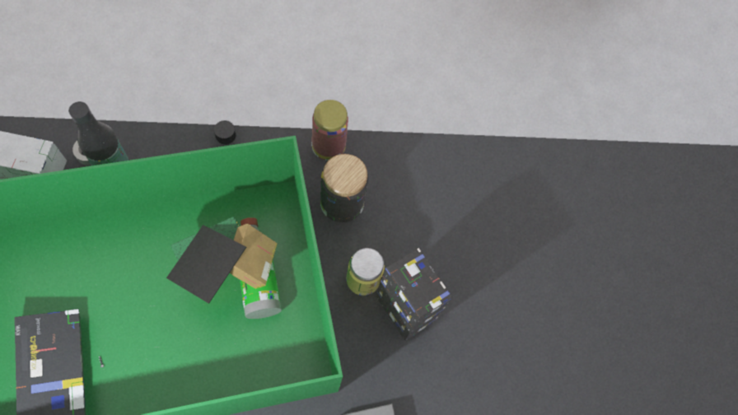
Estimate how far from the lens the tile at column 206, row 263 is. roughly 1.072 m
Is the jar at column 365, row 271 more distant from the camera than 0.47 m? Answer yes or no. yes
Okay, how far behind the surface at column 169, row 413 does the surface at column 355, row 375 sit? roughly 0.195 m
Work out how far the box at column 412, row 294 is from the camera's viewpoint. roughly 1.028 m
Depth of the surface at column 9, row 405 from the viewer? roughly 1.083 m
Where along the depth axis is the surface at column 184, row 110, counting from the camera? roughly 2.140 m
